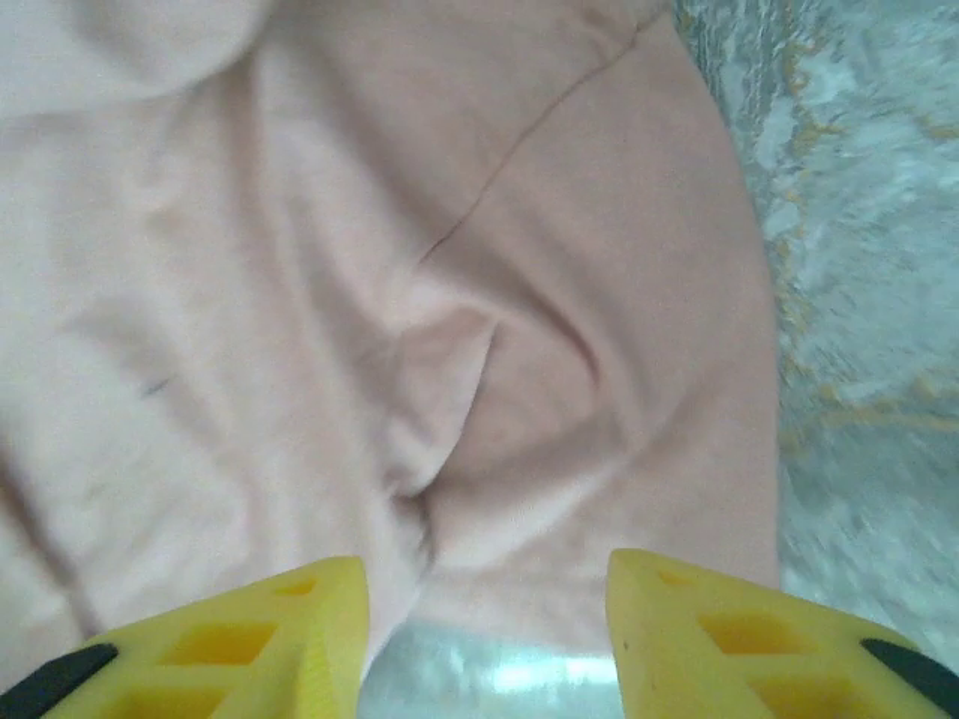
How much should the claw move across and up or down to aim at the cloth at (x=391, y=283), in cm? left by 3.1 cm, then up by 1.1 cm
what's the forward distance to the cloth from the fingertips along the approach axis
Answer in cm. around 11.9 cm
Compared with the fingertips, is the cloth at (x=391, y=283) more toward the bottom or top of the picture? top
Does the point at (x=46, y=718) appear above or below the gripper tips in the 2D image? below
